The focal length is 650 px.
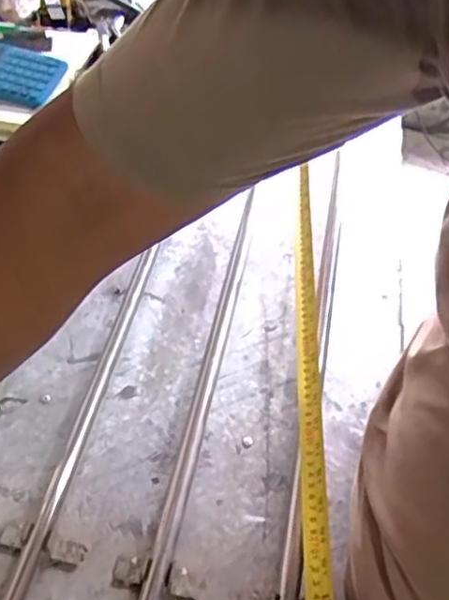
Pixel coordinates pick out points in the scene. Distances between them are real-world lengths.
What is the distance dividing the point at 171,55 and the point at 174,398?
0.383 m

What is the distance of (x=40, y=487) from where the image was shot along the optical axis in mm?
546

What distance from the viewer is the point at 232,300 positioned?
707 millimetres

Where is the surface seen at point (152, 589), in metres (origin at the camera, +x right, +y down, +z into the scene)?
(-0.055, 0.221, 0.478)

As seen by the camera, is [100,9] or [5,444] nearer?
[5,444]

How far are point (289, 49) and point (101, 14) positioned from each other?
1.033 m

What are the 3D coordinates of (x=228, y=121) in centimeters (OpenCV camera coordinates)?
(0.1, -8.6, 32.0)

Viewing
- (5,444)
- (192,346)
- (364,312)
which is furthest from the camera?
(364,312)

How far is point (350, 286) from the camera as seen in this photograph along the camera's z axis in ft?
2.531

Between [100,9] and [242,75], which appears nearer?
[242,75]

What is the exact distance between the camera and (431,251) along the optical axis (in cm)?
79.9

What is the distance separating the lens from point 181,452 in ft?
1.893

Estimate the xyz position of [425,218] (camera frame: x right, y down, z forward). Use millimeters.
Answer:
(230, -93, 801)

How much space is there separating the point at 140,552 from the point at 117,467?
0.082 metres

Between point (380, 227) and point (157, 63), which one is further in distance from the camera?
point (380, 227)

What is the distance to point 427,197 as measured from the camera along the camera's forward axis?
802 mm

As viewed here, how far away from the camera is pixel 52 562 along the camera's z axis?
0.499 metres

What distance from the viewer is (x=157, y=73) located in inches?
12.43

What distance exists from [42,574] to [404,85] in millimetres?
426

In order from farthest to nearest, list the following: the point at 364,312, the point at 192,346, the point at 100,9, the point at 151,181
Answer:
the point at 100,9, the point at 364,312, the point at 192,346, the point at 151,181

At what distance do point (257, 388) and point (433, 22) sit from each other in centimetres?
42.0

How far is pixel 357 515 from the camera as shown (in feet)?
1.492

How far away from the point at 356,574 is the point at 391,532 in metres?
0.085
